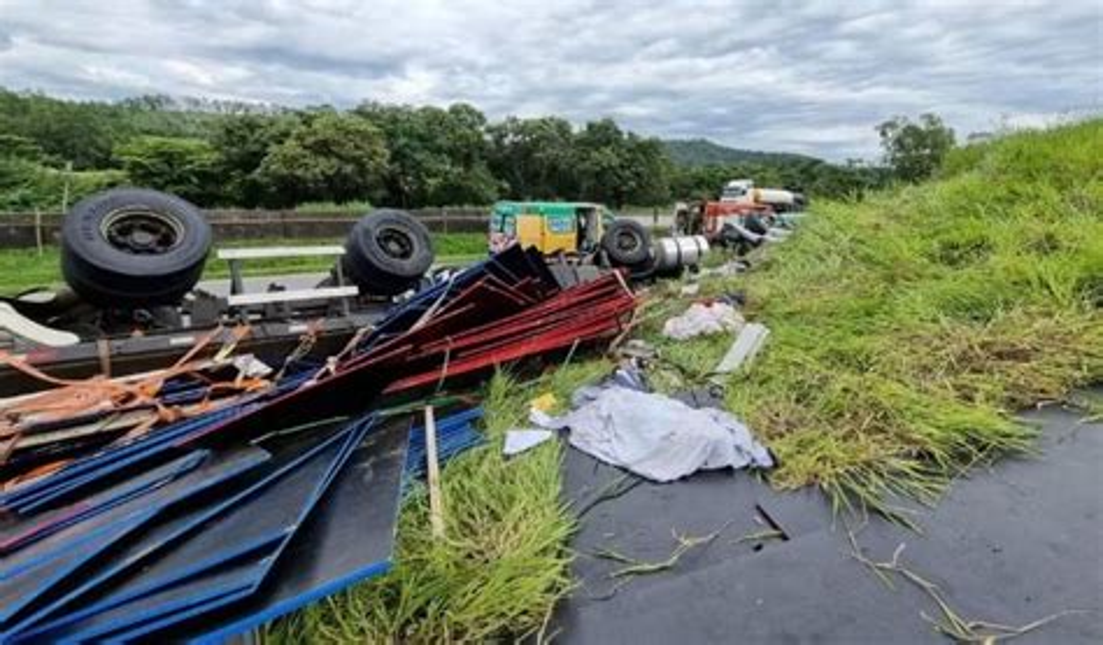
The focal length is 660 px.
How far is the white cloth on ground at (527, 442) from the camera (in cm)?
276.4
